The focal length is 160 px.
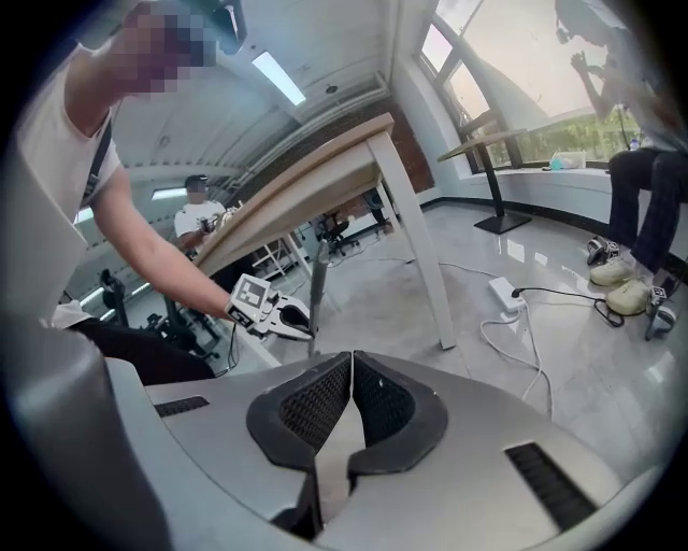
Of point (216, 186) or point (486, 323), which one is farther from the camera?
point (216, 186)

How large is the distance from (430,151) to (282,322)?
346.2cm

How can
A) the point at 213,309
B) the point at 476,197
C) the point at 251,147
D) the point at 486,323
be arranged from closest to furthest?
1. the point at 213,309
2. the point at 486,323
3. the point at 476,197
4. the point at 251,147

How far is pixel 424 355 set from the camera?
59.4cm

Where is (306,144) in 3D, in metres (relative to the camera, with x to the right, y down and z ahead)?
(-0.842, -2.592, 2.713)

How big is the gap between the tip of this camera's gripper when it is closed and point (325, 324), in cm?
111.1

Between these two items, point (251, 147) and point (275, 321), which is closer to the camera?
point (275, 321)

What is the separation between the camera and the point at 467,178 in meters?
1.761

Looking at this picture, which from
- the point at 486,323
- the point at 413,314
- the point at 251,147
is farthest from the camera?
the point at 251,147

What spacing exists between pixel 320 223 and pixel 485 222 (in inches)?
81.06

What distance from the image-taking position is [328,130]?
2.584 meters

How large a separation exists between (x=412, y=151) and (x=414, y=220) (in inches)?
138.21

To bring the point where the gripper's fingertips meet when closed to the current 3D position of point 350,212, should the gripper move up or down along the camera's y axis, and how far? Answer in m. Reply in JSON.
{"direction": "up", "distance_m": 1.329}

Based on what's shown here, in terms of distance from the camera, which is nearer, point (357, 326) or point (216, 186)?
point (357, 326)

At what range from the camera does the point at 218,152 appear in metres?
1.935

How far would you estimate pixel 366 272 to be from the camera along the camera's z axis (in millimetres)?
1589

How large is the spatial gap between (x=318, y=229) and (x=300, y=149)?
6.357 ft

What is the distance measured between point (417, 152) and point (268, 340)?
12.960 ft

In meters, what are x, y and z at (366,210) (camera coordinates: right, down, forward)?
(0.348, -1.313, 3.212)

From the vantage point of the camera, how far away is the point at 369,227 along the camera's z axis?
3.330 m

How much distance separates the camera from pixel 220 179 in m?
2.591

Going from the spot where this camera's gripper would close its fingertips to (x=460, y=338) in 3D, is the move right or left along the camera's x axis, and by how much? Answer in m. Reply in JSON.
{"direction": "right", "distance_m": 0.463}

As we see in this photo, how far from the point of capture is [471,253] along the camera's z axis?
1.011 meters

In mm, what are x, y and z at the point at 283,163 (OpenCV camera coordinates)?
(-1364, -2310, 2875)

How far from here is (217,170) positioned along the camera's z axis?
225.3 centimetres

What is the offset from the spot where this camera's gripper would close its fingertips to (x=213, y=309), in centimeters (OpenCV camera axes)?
(-30.1, 2.6, 19.8)

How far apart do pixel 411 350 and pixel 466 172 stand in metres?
2.602
